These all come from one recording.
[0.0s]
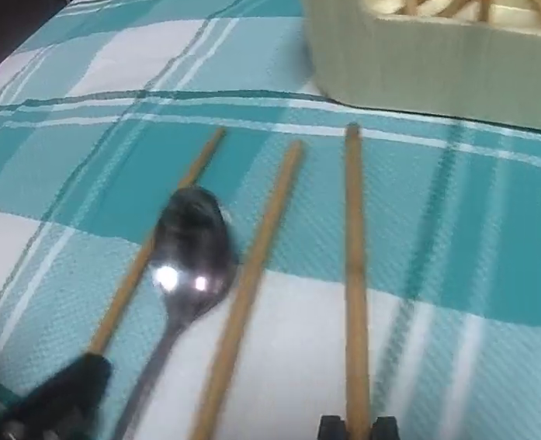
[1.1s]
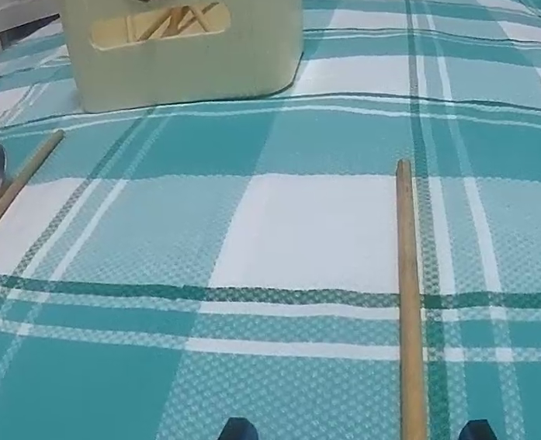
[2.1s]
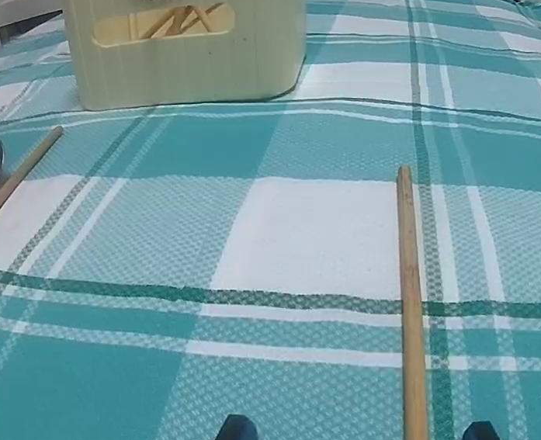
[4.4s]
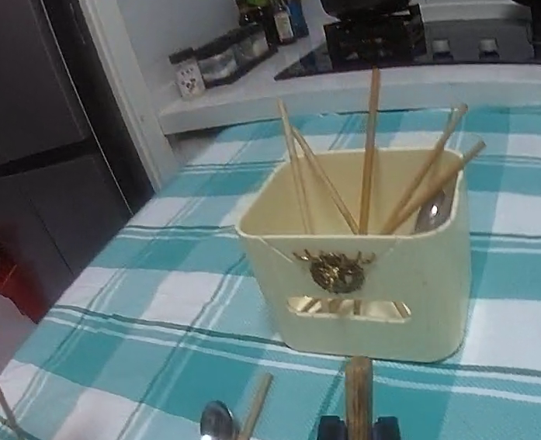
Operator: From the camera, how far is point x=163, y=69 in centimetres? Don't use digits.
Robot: one hundred one centimetres
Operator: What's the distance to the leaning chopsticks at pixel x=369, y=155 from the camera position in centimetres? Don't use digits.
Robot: forty centimetres
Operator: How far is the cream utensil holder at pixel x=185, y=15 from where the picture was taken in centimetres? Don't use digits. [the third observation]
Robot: twenty-eight centimetres
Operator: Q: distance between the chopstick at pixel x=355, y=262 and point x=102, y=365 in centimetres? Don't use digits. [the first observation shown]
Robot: nine centimetres
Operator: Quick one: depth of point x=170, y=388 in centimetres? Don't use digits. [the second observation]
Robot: thirteen centimetres
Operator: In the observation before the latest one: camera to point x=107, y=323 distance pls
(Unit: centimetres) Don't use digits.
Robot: sixteen centimetres
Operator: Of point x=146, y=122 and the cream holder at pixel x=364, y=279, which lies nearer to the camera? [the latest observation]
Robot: the cream holder at pixel x=364, y=279
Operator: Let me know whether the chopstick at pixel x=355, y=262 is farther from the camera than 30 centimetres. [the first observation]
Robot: no
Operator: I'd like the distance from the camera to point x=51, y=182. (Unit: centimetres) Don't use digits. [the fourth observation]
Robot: one hundred twenty-four centimetres
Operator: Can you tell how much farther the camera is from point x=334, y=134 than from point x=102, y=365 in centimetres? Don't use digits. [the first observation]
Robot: five centimetres
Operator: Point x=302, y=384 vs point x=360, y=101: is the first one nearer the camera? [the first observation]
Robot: yes
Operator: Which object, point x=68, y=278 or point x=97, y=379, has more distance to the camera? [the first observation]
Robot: point x=68, y=278
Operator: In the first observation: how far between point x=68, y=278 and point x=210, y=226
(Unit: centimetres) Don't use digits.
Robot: eight centimetres
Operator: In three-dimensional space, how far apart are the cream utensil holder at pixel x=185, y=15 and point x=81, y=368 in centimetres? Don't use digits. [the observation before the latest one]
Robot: twenty-two centimetres
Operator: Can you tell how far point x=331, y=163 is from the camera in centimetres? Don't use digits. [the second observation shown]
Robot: twenty-three centimetres
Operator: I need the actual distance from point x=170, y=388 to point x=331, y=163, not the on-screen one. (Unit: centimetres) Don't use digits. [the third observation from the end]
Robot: thirteen centimetres
